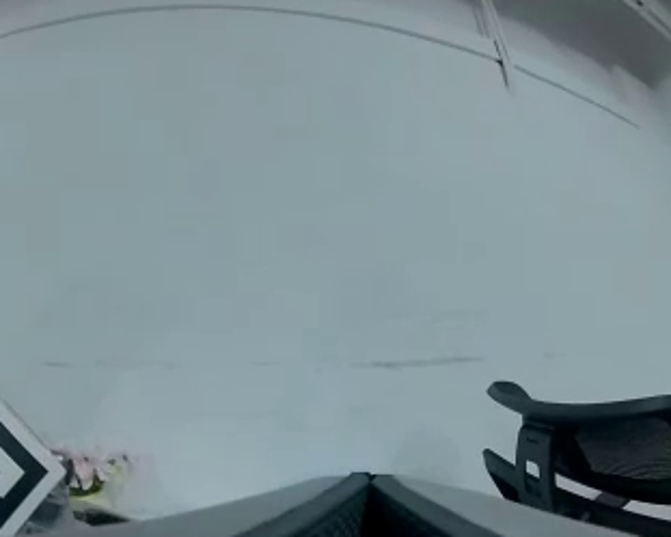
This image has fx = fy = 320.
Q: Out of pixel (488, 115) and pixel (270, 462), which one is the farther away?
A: pixel (488, 115)
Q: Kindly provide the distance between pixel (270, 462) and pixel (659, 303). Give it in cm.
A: 136.8 centimeters
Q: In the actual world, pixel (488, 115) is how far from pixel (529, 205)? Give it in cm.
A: 32.0 centimeters
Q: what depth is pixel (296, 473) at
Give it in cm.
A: 57.9 centimeters
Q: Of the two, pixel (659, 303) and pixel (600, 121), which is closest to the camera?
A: pixel (659, 303)
